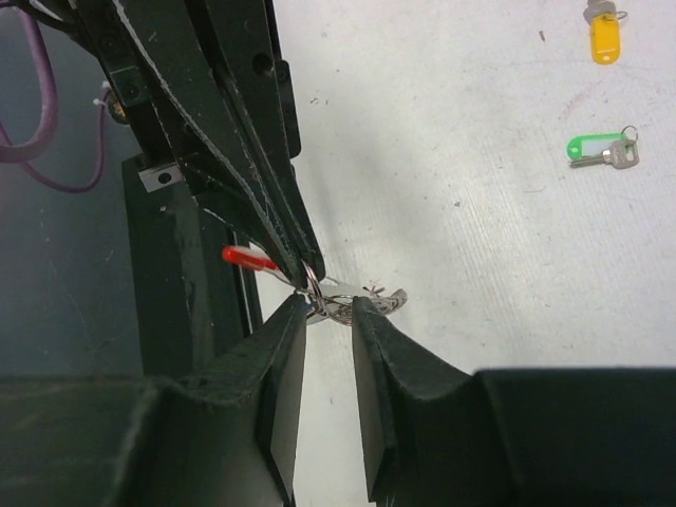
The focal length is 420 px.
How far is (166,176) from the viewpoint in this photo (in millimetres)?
197

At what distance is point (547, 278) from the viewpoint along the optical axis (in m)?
0.36

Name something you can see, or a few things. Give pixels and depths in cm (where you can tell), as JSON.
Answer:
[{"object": "yellow-tagged key", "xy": [603, 38], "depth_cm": 38.1}, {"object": "green-tagged key", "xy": [598, 148], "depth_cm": 36.5}, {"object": "keyring", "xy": [336, 308]}, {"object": "red tag", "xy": [245, 256]}]

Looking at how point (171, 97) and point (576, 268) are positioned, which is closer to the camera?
point (171, 97)

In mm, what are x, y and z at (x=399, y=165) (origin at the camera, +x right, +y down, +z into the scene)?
(65, -88, 422)

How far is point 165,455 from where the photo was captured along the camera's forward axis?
0.109 feet

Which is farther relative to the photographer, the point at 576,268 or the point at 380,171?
the point at 380,171

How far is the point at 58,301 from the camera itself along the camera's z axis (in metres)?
0.53

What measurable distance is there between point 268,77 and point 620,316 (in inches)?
13.43

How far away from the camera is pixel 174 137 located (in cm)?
17.2

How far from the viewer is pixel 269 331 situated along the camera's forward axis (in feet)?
0.35

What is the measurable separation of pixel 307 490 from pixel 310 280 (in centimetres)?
31.8

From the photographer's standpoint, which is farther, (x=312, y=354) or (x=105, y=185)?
(x=105, y=185)

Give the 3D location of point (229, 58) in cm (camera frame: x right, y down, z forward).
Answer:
(-3.7, -6.7, 14.4)

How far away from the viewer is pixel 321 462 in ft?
1.29

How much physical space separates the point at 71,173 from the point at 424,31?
1.615 ft

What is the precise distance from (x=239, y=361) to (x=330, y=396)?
0.34 meters

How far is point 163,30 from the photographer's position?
0.13 meters
